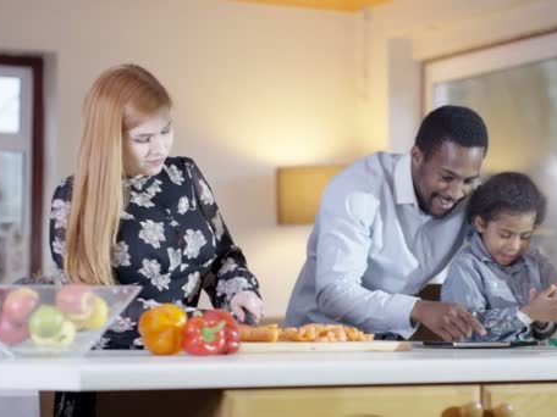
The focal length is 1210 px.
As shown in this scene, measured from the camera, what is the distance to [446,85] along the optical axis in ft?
20.7

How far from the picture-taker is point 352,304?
2545mm

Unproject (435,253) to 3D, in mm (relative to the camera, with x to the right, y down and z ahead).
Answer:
(347, 99, 2663)

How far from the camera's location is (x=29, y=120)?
6096 millimetres

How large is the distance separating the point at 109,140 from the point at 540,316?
886mm

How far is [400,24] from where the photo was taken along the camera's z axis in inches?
244

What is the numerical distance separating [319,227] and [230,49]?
12.4 feet

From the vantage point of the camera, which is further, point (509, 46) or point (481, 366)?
point (509, 46)

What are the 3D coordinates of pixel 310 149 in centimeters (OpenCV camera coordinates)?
(18, -32, 661)

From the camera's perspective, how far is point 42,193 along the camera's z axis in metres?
6.06

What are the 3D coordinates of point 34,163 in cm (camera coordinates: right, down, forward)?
(-122, -22, 606)

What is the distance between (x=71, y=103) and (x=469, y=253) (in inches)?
150

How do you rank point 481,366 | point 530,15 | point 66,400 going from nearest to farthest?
point 481,366
point 66,400
point 530,15

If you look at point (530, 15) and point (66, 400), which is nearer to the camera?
point (66, 400)

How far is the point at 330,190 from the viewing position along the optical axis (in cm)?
268

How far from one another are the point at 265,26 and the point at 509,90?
4.59ft

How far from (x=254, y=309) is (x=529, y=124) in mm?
3529

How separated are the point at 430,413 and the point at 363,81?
16.2 feet

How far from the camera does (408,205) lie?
2.65m

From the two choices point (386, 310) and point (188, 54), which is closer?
point (386, 310)

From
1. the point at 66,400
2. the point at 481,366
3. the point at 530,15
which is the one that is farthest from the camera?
the point at 530,15

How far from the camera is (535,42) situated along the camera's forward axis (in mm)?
5644

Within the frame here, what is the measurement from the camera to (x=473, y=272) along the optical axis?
2.46 m
